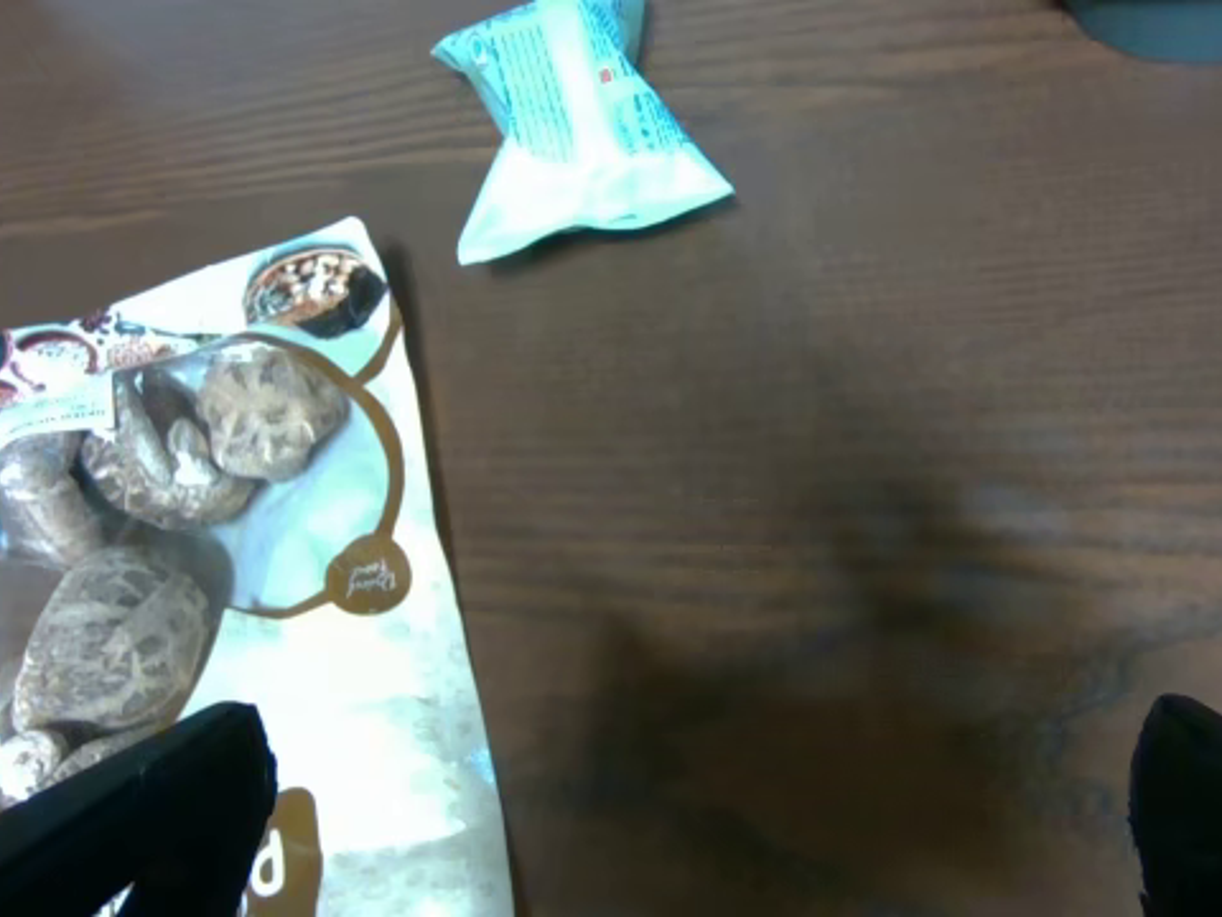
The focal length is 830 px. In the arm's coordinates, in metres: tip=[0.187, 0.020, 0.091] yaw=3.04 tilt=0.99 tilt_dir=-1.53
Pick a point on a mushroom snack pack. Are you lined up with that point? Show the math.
Mushroom snack pack: pixel (159, 447)
Going straight down, the gripper lands at: (754, 838)
Offset right in the image ≈ -0.156 m
Offset up in the image ≈ 0.096 m
Image right, in the arm's axes = (cos(yaw), sin(yaw)) = (cos(3.04), sin(3.04)) = (-0.995, 0.101)
Image up, in the arm's axes = (-sin(yaw), cos(yaw)) = (-0.101, -0.995)
Move = offset right · image right + offset up · image up = -0.156 · (-0.995, 0.101) + 0.096 · (-0.101, -0.995) = (0.146, -0.111) m
New position = tip + move = (0.187, 0.020) + (0.146, -0.111) = (0.333, -0.091) m
Length of the move = √(0.146² + (-0.111)²) = 0.183 m
Lined up (within 0.02 m)? 0.183 ≥ 0.02, so no
